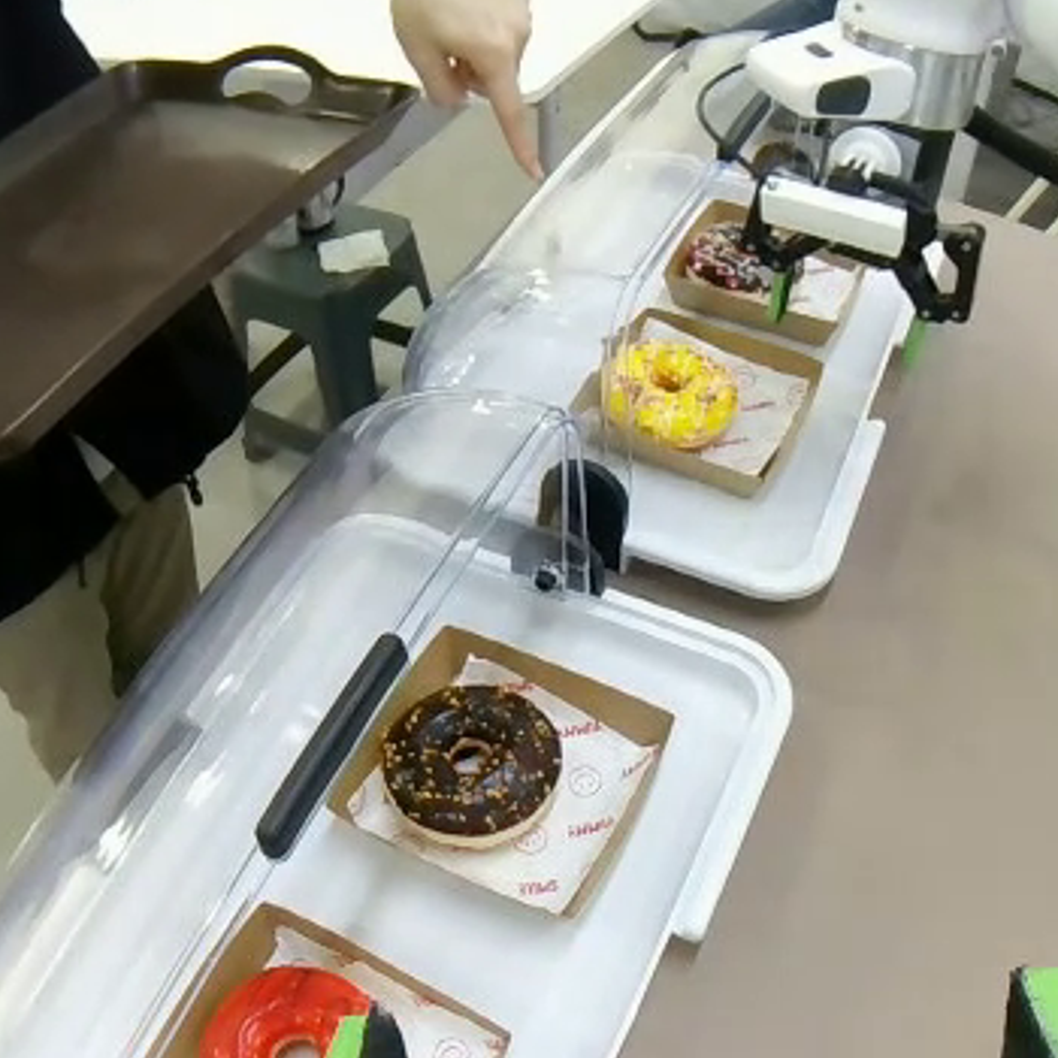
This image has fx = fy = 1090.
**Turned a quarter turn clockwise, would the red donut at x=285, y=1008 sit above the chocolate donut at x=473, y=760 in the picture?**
yes

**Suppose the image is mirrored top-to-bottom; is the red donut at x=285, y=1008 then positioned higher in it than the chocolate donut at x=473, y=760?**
yes

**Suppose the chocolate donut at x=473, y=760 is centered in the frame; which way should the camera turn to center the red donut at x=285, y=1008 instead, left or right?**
left

